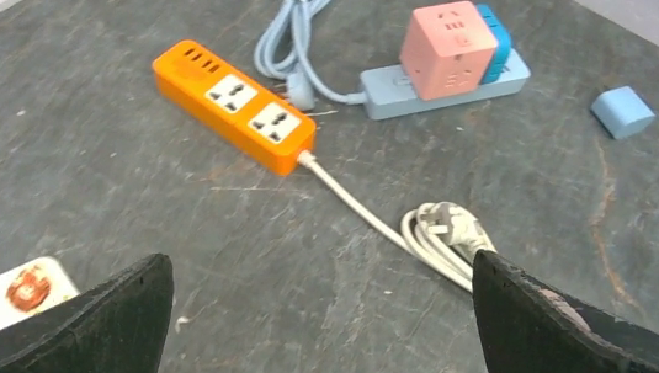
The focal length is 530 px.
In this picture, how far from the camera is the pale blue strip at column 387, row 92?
The pale blue strip at column 387, row 92 sits about 50.0 cm away.
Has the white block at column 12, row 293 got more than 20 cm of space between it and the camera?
Yes
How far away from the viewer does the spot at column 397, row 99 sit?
49.8 cm or so.
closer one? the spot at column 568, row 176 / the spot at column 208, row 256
I'd say the spot at column 208, row 256.
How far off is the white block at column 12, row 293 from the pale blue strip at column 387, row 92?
Best guess: 34.3 cm.
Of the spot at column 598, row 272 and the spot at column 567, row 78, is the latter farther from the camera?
Yes
